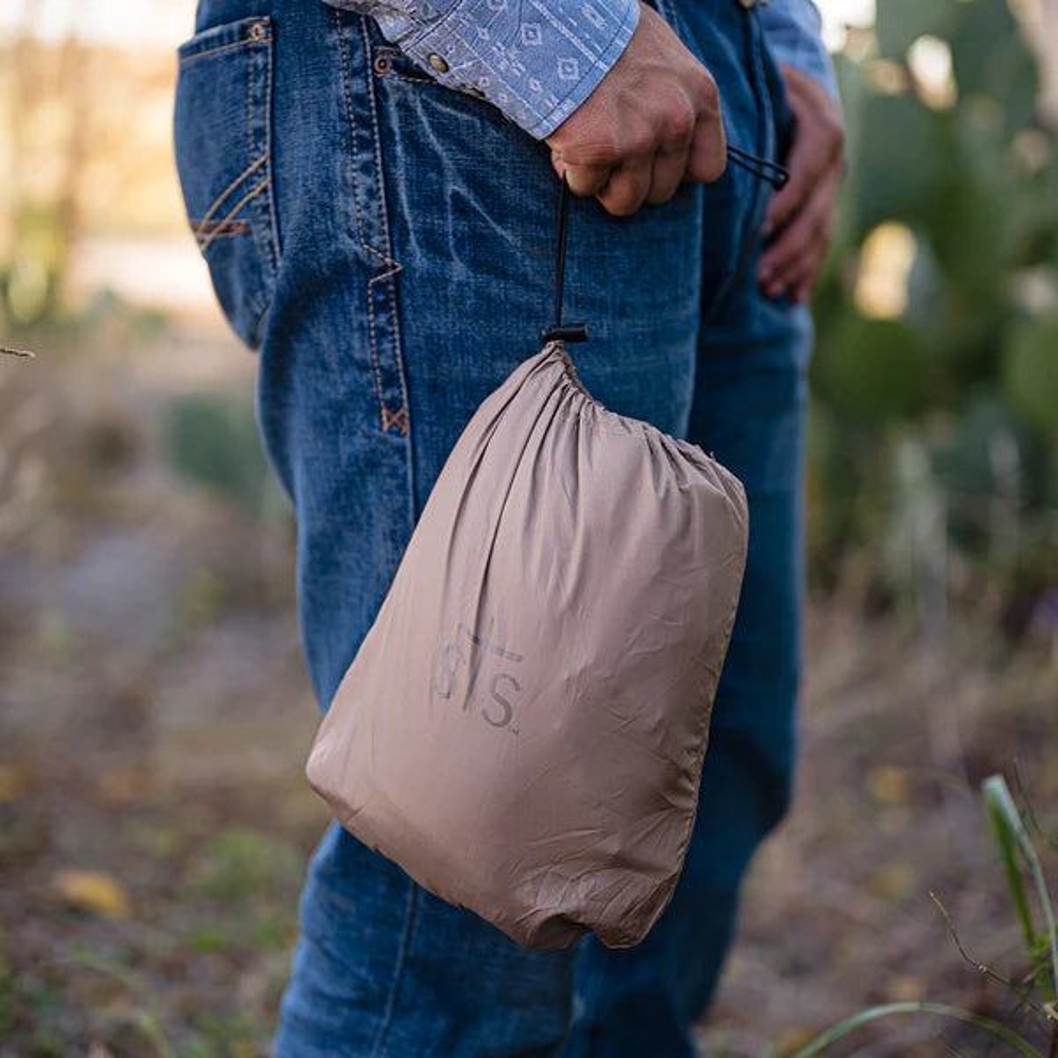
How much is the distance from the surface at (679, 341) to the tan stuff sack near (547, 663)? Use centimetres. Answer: That's roughly 21.9cm.
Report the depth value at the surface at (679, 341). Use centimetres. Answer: Looks like 96.8cm.
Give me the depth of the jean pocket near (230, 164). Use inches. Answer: About 36.4in.
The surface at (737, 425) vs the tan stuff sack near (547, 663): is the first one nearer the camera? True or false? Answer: False.
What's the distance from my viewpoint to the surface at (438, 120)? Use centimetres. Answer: I'd say 88.8cm.
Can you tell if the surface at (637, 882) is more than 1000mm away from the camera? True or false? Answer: False.
